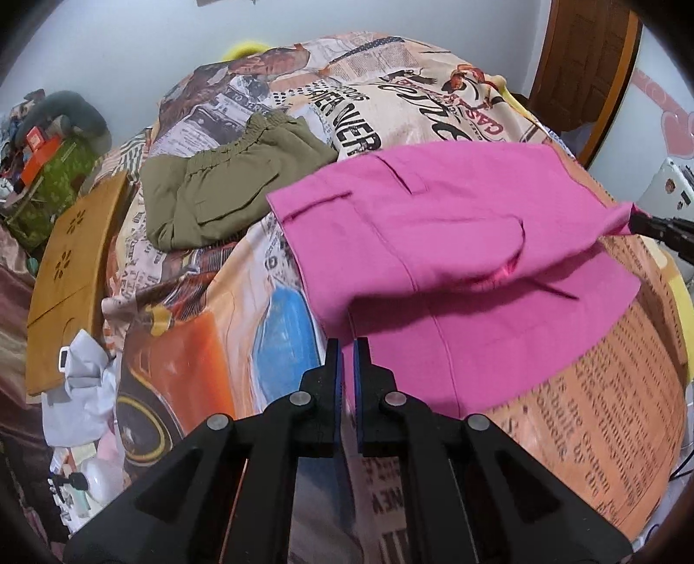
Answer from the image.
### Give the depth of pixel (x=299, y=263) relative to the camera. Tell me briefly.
Close to 13.7 cm.

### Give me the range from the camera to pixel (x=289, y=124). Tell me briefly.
Around 33.1 cm.

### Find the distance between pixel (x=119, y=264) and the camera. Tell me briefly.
27.7 cm from the camera.

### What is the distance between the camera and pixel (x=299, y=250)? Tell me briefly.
It's roughly 14.3 cm from the lens.

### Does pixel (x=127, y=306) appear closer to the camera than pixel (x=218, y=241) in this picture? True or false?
True.

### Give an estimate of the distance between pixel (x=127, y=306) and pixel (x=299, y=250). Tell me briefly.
They're about 23.4 cm apart.

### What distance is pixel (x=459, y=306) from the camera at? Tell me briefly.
It's roughly 12.6 cm from the lens.

